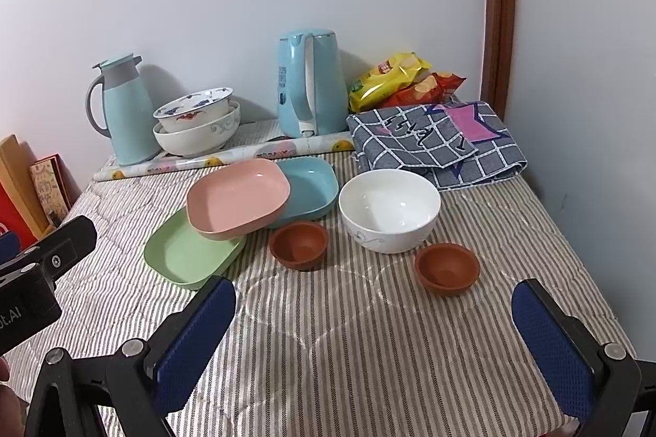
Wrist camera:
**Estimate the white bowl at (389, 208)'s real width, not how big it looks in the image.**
~4.7 in

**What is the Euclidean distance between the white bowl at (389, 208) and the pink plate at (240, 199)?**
~8.3 in

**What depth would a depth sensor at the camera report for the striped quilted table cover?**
~10.7 in

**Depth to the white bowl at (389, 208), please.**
~17.0 in

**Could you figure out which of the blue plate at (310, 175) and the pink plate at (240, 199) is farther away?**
the blue plate

